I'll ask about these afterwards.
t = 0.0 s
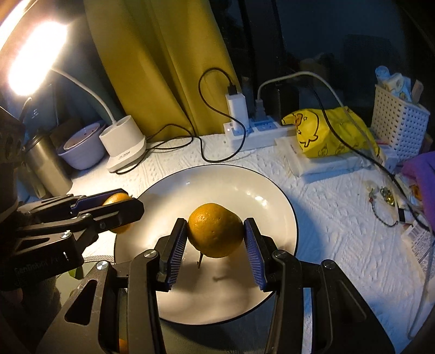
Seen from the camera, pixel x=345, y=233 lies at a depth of 12.8 centimeters.
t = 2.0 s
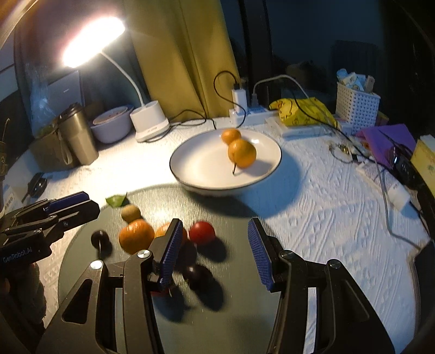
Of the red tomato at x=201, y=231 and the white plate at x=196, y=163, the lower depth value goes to the red tomato.
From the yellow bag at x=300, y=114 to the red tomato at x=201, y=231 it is 29.3 centimeters.
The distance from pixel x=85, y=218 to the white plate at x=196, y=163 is 20.1 centimeters.
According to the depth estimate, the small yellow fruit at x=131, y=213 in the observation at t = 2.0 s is 19.9 centimeters from the camera.
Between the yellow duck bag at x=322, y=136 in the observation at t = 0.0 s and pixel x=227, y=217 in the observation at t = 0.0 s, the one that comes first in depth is pixel x=227, y=217 in the observation at t = 0.0 s.
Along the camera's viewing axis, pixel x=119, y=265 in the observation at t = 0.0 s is 7.1 centimeters out.
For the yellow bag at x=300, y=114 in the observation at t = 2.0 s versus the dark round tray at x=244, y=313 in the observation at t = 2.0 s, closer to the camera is the dark round tray.
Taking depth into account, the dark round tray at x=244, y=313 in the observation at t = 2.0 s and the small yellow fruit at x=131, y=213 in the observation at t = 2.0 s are 18.0 centimeters apart.
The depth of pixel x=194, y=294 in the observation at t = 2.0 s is 13.3 centimeters.
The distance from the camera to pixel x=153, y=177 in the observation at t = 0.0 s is 26.7 centimeters.
